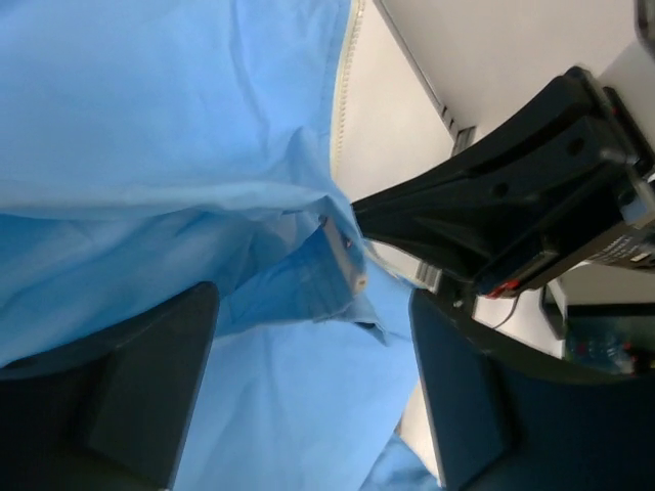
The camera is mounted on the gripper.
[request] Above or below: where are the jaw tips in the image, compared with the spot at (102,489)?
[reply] above
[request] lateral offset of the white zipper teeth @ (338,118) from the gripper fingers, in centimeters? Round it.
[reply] 1 cm to the right
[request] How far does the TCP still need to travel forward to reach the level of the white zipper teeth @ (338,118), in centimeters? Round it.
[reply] 13 cm
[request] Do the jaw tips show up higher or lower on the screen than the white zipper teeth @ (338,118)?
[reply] lower
